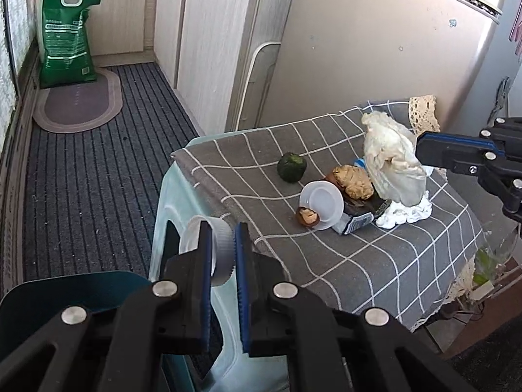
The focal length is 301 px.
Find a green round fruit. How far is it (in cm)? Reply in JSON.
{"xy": [291, 166], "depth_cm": 26.8}
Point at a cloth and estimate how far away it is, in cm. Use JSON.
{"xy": [348, 262], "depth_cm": 19.8}
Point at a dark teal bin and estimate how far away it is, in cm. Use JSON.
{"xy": [45, 302], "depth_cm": 31.8}
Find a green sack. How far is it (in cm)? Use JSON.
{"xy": [64, 41], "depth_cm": 110.2}
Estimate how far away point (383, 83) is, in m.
0.39
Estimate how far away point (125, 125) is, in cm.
104.2
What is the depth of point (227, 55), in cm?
71.3
